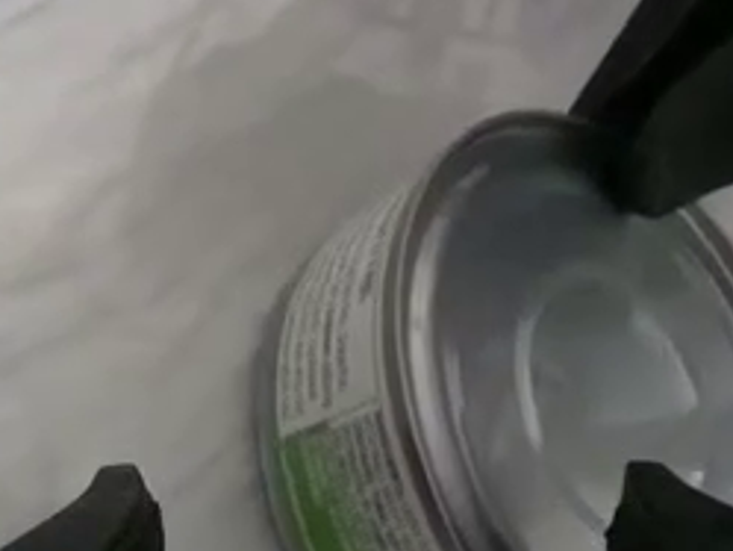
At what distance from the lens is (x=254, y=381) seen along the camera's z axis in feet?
0.448

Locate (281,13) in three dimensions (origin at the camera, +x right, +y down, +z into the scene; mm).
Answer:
(-15, -45, 168)

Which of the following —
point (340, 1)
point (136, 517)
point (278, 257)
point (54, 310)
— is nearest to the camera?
point (136, 517)

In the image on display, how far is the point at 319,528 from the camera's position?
0.122 metres

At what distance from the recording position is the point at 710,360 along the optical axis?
0.153 metres

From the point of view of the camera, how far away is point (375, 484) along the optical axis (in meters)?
0.115

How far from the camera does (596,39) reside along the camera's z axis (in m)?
0.232

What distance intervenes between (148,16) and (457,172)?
55 millimetres

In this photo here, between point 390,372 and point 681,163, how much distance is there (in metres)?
0.069

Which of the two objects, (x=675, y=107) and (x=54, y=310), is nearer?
(x=54, y=310)

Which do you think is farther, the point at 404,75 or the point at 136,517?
the point at 404,75

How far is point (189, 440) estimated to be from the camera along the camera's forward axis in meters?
0.126

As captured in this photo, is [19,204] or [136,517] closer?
[136,517]

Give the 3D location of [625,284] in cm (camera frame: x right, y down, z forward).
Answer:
(3.9, 0.2, 14.8)

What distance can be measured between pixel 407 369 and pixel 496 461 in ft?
0.052

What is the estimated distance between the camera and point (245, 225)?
146 mm

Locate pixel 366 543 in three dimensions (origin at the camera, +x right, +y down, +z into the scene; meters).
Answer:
(0.000, 0.033, 0.117)

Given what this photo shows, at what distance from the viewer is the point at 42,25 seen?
5.37 inches

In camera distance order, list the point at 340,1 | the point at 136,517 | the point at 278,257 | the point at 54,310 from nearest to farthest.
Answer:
1. the point at 136,517
2. the point at 54,310
3. the point at 278,257
4. the point at 340,1

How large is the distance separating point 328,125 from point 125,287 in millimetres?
52

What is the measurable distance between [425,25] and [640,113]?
53mm

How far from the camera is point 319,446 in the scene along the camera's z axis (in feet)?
0.399
